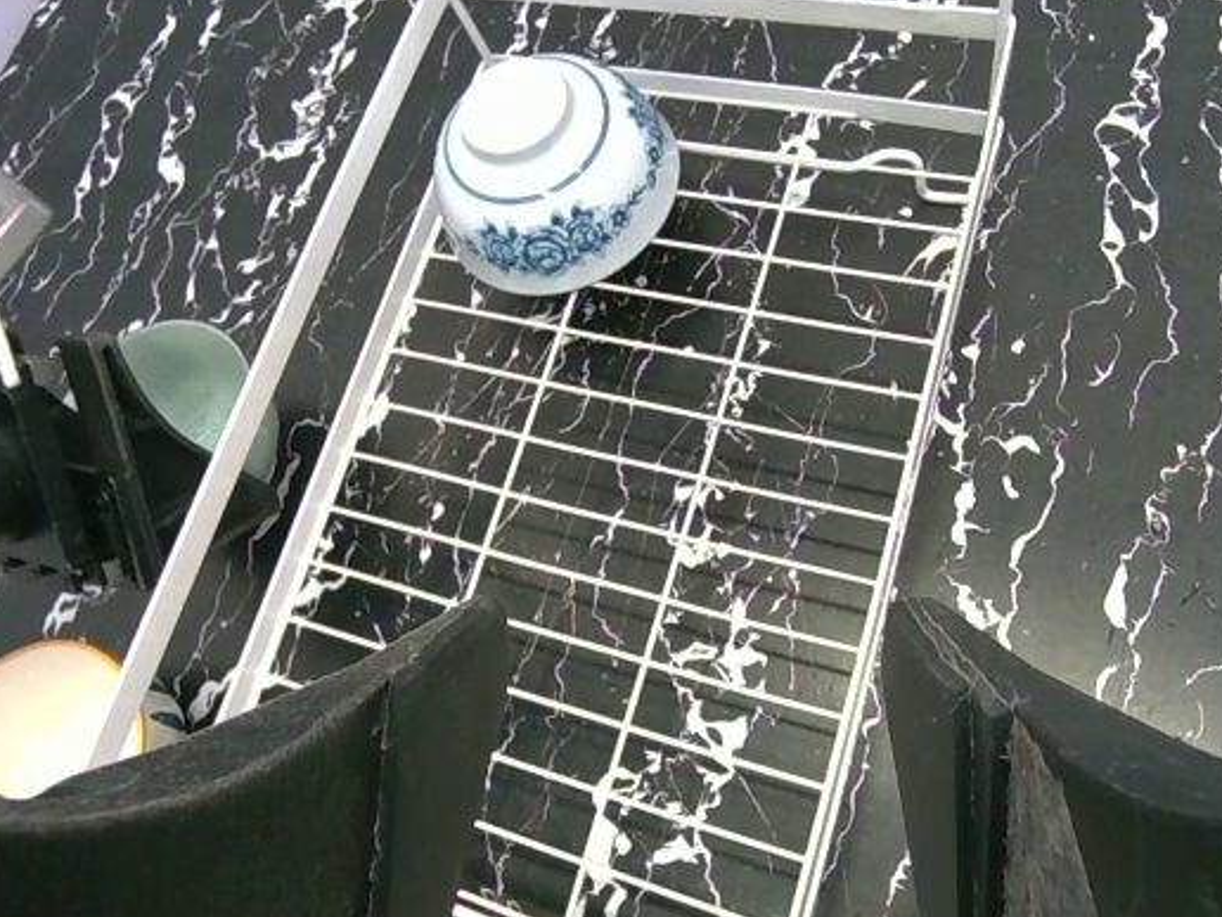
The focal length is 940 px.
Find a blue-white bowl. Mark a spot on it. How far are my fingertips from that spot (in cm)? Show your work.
Where the fingertips would meet: pixel (694, 614), depth ≈ 14.9 cm
Blue-white bowl: pixel (557, 167), depth ≈ 38.7 cm
Forward = object depth - fingertip depth = 38.7 - 14.9 = 23.8 cm
Right of the fingertips ≈ -7.0 cm
Down from the fingertips ≈ -15.9 cm
Straight-line distance = √(forward² + right² + down²) = √(23.8² + (-7.0)² + (-15.9)²) = 29.5 cm
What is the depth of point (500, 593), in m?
0.437
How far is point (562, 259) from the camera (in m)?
0.407
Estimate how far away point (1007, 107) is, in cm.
46.2
